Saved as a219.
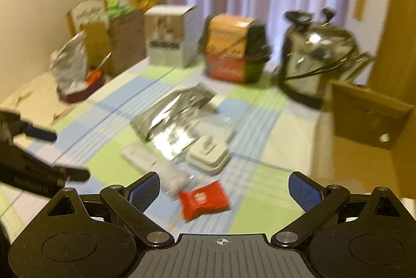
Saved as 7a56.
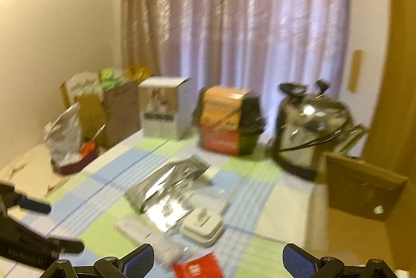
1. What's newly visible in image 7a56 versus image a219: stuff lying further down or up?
up
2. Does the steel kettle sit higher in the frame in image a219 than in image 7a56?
yes
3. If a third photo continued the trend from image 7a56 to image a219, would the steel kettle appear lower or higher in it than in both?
higher
